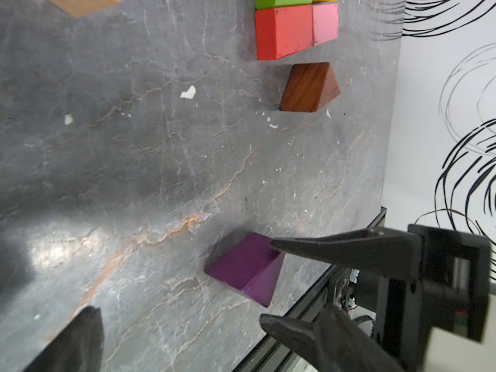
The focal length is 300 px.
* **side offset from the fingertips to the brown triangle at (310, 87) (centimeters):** right by 8
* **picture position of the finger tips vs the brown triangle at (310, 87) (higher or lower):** lower
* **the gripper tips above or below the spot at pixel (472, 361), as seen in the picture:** above
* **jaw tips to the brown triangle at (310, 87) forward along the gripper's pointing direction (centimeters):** 16
